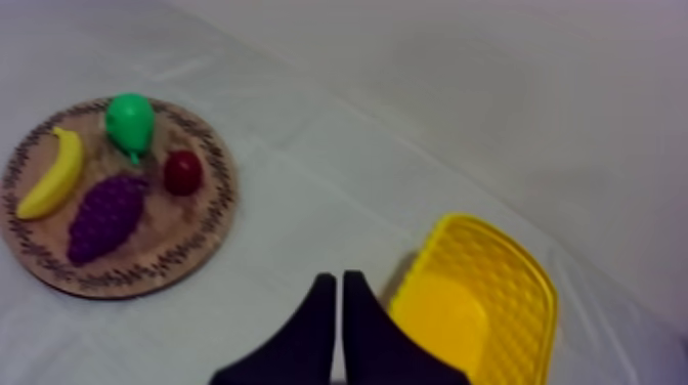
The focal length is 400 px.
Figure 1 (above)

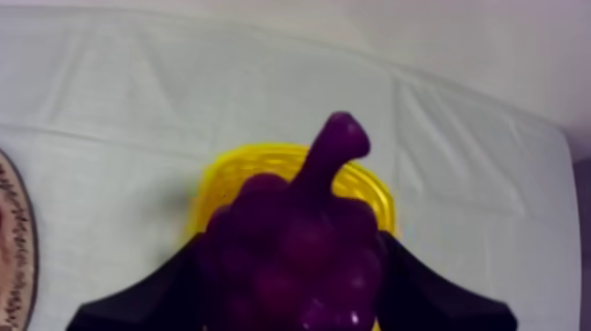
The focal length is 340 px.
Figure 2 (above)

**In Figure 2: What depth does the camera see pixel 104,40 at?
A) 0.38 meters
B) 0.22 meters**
A

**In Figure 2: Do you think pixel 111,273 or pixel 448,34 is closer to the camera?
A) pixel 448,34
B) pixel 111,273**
B

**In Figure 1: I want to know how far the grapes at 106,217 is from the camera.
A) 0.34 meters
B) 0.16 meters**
A

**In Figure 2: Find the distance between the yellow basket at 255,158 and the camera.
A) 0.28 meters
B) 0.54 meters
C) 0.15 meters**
A

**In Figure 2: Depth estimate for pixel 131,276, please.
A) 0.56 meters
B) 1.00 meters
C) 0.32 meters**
C

